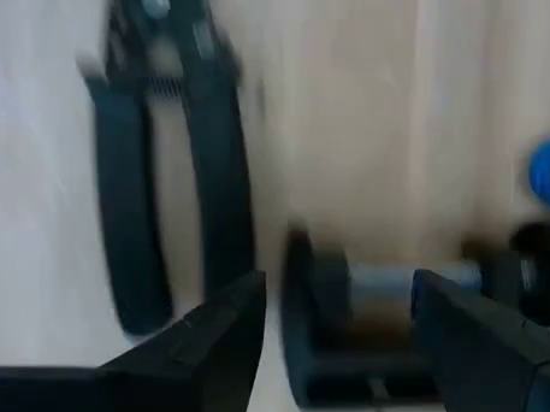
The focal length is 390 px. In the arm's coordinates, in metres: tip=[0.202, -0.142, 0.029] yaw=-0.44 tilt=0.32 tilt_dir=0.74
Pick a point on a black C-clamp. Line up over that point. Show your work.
Black C-clamp: at (332, 287)
Where the gripper would land: (335, 277)
Error right in the picture ~ -0.001 m
Error up in the picture ~ -0.003 m
Picture right, in the arm's axes = (cos(yaw), sin(yaw)) = (cos(-0.44), sin(-0.44)) = (0.905, -0.426)
Picture up, in the arm's axes = (-sin(yaw), cos(yaw)) = (0.426, 0.905)
Move = error right * picture right + error up * picture up = -0.001 * (0.905, -0.426) + (-0.003) * (0.426, 0.905) = (-0.002, -0.002) m
Target = tip + move = (0.202, -0.142) + (-0.002, -0.002) = (0.200, -0.144) m
Length of the move = sqrt((-0.002)**2 + (-0.002)**2) = 0.003 m
Lined up before the move (within 0.02 m)? 0.003 < 0.02, so yes
